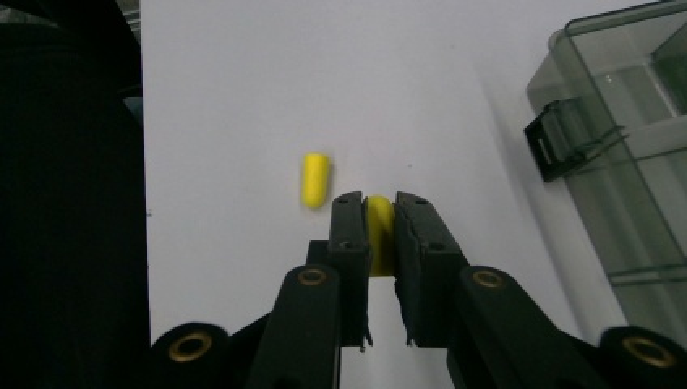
> How far is the point at (611, 196) located from the loose earplug at pixel (315, 180)? A rough figure will do.
Around 5 inches.
> Compute the depth of the point at (435, 57) in camera coordinates. A rough figure will do.
Around 7 inches.
> Can you measure the point at (435, 57) to the point at (52, 230)? A rough figure will do.
Around 9 inches.
> Depth to the point at (243, 226), please. A rough figure will do.
Around 7 inches.
> Say the depth of the loose earplug at pixel (315, 180). A rough figure will do.
Around 6 inches.
> Quick check: how far is the point at (624, 305) from the point at (217, 219)? A rough figure will do.
Around 7 inches.
> Which is at a greater distance from the camera, the point at (222, 46) or the point at (217, 219)?
The point at (222, 46).
